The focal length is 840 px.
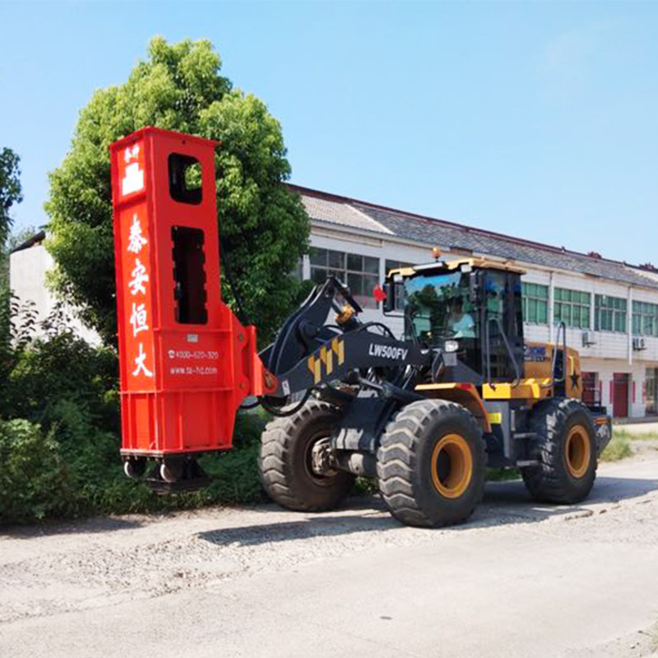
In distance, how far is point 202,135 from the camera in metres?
13.8

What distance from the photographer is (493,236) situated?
118 feet

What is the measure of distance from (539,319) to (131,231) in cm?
2940

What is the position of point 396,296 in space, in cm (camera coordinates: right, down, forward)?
(93, -45, 1171)

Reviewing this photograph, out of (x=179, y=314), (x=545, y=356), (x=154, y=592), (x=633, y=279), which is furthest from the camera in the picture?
(x=633, y=279)

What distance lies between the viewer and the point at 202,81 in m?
14.4

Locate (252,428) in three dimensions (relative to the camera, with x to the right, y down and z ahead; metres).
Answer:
(-1.28, 1.68, 14.09)

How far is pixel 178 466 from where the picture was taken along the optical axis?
806 centimetres

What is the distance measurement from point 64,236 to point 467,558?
8.63m

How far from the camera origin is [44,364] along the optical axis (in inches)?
515

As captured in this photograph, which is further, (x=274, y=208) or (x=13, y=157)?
(x=274, y=208)

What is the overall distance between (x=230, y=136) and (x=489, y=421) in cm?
645

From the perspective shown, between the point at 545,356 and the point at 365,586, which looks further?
the point at 545,356

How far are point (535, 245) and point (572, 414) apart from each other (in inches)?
1136

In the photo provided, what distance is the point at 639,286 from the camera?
139ft

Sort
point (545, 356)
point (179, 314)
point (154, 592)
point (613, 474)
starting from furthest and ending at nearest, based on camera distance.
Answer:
1. point (613, 474)
2. point (545, 356)
3. point (179, 314)
4. point (154, 592)

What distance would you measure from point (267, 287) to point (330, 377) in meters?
4.77

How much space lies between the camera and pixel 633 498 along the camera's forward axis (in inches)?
454

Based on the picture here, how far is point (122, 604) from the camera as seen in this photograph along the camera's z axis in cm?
619

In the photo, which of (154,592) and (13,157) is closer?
(154,592)

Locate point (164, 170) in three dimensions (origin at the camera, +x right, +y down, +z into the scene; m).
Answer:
(-1.60, -1.53, 8.12)

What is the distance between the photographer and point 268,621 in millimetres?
5797

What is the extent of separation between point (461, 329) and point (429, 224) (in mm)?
21524
